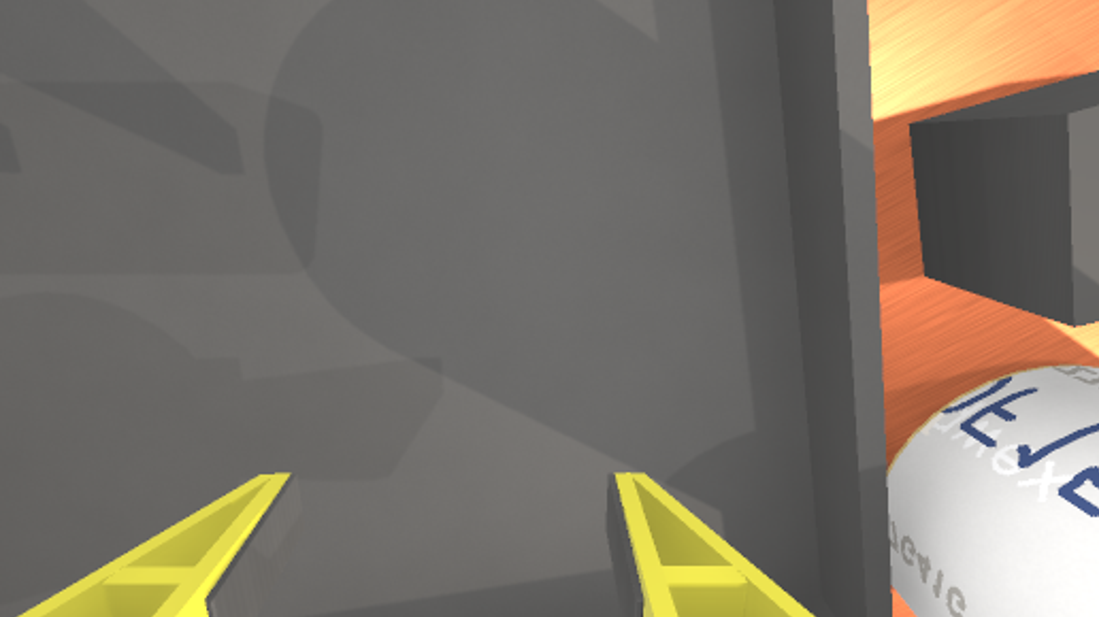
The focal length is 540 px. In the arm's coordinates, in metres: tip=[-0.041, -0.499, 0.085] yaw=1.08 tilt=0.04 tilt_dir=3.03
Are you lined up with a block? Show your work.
Block: at (1074, 192)
Going straight down, the gripper lands at: (492, 344)
Error right in the picture ≈ 0.090 m
Error up in the picture ≈ 0.037 m
Picture right, in the arm's axes = (cos(yaw), sin(yaw)) = (cos(1.08), sin(1.08)) = (0.471, 0.882)
Picture up, in the arm's axes = (-sin(yaw), cos(yaw)) = (-0.882, 0.471)
Move = error right * picture right + error up * picture up = 0.090 * (0.471, 0.882) + 0.037 * (-0.882, 0.471) = (0.010, 0.097) m
New position = tip + move = (-0.041, -0.499) + (0.010, 0.097) = (-0.031, -0.402) m
Distance to move = sqrt(0.010^2 + 0.097^2) = 0.098 m
Lined up (within 0.02 m)? 0.098 >= 0.02, so no
